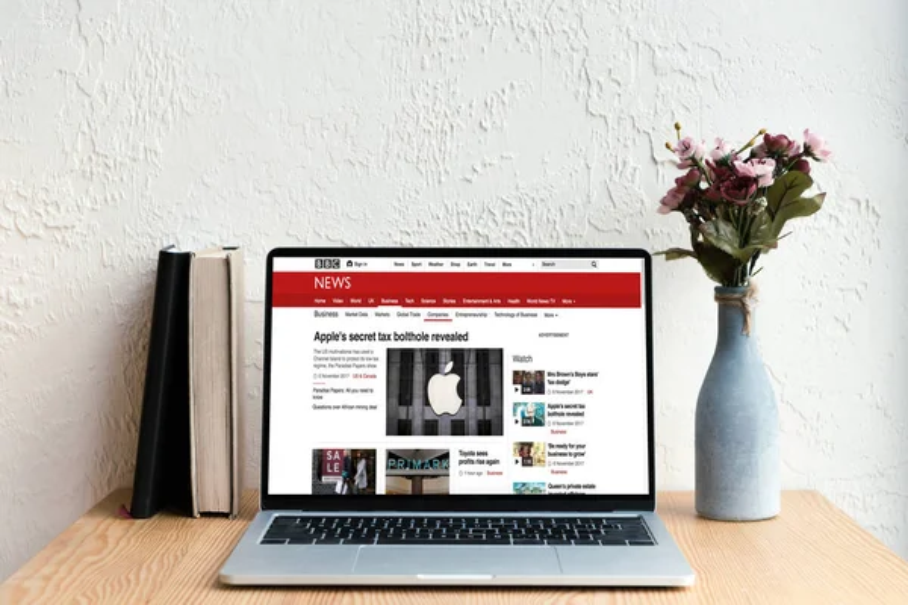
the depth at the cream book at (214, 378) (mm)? 1165 millimeters
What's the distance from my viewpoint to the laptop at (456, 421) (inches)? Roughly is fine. 46 inches
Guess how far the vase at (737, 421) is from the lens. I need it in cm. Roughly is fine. 115 centimeters
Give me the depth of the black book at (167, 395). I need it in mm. 1176 millimeters
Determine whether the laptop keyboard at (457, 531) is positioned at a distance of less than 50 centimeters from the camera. no
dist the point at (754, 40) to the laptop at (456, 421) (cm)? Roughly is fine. 41 centimeters
